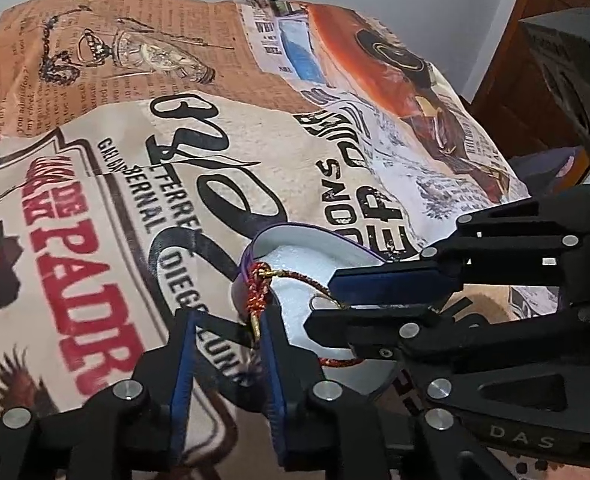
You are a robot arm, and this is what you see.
Compare the depth of the spot at pixel 0,431 and the spot at pixel 331,173. Which is farther?
A. the spot at pixel 0,431
B. the spot at pixel 331,173

B. the spot at pixel 331,173

Check which of the spot at pixel 197,12 and the spot at pixel 86,369 is farther from the camera.
A. the spot at pixel 86,369
B. the spot at pixel 197,12

B. the spot at pixel 197,12

What's the range from the camera to the spot at pixel 8,283?
A. 6.7 cm
B. 13.8 cm

B. 13.8 cm

Depth-wise, how much farther is the spot at pixel 407,180 than the spot at pixel 220,375?
A. 34.2 cm
B. 16.0 cm
C. 7.5 cm
D. 73.1 cm

B. 16.0 cm

Not the pixel distance, the real one: how far is the spot at pixel 86,369 from the spot at pixel 0,431?
A. 15.3 cm
B. 7.7 cm

B. 7.7 cm

